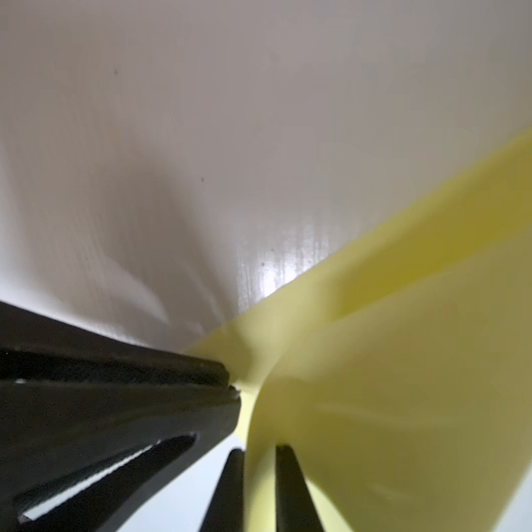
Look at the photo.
Query: Which way is the yellow paper at column 511, row 261 from the gripper, left or right?
[1] left [2] right
Result: 2
Query: Checking: how far is the yellow paper at column 511, row 261 from my camera right now?
[1] 2.8 inches [2] 1.3 inches
Result: 1
Query: Find how much the yellow paper at column 511, row 261 is above or below the end effector axis, per the wrist camera.
[1] down: 2.3 inches [2] up: 2.3 inches
Result: 2
